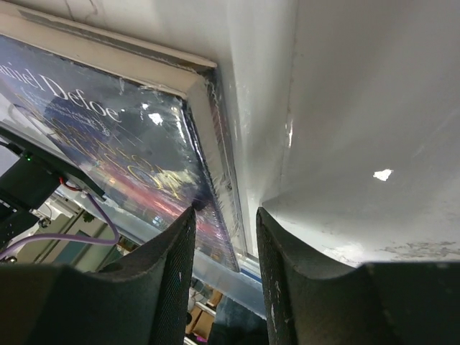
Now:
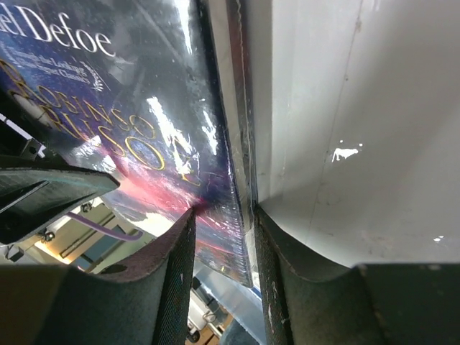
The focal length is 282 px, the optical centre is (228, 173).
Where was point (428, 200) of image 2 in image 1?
[351, 201]
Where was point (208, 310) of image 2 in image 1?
[194, 291]
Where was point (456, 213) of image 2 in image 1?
[367, 207]
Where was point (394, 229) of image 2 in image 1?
[335, 218]
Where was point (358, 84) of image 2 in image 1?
[294, 140]
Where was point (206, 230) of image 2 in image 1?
hidden
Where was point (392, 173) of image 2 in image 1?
[326, 187]
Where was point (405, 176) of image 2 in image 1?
[334, 188]
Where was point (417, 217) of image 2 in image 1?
[347, 210]
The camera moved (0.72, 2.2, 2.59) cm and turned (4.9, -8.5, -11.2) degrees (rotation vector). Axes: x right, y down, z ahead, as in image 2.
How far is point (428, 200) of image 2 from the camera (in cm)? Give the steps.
Match in image 1: (351, 201)
Lens distortion: small
Corrected for the turn = (351, 201) rotated by (-4.9, 8.5, 11.2) degrees = (396, 259)
Disparity in y = 259 - 200 = 59 px
Pixels from centre = 259 - 173 = 86 px
Depth = (focal length * move down - pixels from centre * move ahead) / disparity = (282 * 2.2 - 86 * 2.59) / 59 = (620.4 - 222.74) / 59 = 397.66 / 59 = 6.7 cm
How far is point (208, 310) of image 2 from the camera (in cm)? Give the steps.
Match in image 1: (194, 291)
Lens distortion: small
Corrected for the turn = (194, 291) rotated by (-4.9, 8.5, 11.2) degrees = (210, 313)
Disparity in y = 313 - 310 = 3 px, too small to triangulate
Depth by eye: about 88.1 cm
